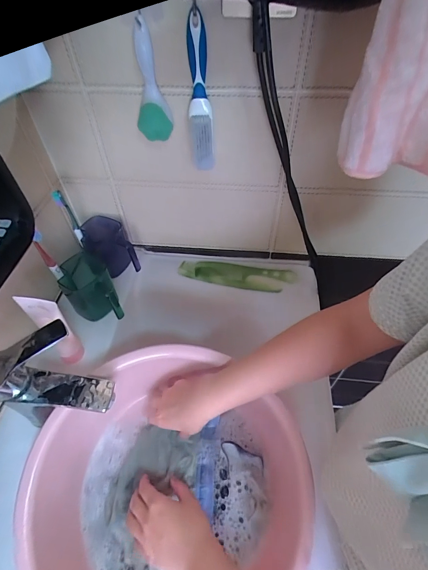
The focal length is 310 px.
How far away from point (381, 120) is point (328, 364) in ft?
0.837

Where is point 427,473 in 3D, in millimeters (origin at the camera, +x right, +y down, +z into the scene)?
(124, 110, 181)

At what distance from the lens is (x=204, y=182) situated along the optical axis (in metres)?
0.537

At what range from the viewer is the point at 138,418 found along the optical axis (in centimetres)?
52.1

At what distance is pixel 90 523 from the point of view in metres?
0.439

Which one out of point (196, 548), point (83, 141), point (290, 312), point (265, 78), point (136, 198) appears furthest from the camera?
point (290, 312)

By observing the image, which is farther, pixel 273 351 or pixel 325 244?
pixel 325 244

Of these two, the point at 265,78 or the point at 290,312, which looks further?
the point at 290,312

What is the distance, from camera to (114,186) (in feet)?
1.874

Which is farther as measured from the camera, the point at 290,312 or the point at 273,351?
the point at 290,312

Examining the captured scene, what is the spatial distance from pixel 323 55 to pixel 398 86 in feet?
0.632

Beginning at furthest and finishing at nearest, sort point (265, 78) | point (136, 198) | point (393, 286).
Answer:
point (136, 198), point (265, 78), point (393, 286)

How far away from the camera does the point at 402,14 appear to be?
0.206m

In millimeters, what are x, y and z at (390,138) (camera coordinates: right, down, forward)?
(146, -121, 257)

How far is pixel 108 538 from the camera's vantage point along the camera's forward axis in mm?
426

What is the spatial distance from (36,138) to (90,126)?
0.326 feet

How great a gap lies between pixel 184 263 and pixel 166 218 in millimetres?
108

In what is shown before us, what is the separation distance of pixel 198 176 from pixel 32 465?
49.2 cm

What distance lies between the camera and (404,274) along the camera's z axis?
0.886ft

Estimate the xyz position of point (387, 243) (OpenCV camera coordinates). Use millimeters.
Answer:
(338, -81, 607)

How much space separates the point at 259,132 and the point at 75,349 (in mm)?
455

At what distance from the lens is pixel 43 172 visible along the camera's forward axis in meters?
0.540

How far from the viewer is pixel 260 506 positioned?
0.438 metres
